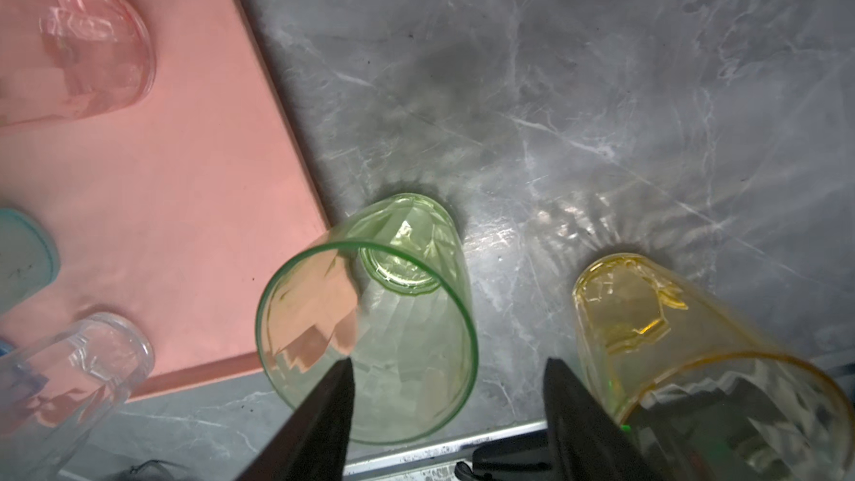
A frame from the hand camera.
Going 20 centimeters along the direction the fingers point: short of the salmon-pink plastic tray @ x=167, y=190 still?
nope
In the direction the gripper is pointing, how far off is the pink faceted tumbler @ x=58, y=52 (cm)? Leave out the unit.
8.7
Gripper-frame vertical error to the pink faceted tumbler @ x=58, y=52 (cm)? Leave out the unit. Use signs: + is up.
7.7
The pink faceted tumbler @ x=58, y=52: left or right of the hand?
left
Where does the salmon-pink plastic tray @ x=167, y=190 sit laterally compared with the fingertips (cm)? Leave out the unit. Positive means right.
-17.6
